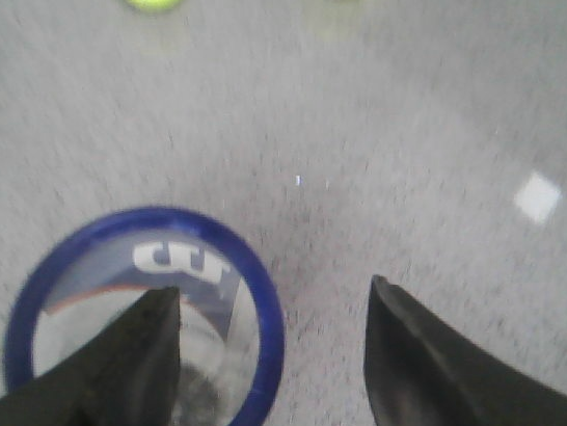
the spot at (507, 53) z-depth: 50.1 cm.
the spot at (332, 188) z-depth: 41.1 cm.
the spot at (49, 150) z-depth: 38.7 cm.
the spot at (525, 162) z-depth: 45.1 cm.
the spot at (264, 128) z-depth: 42.4 cm.
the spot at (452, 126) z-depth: 45.5 cm.
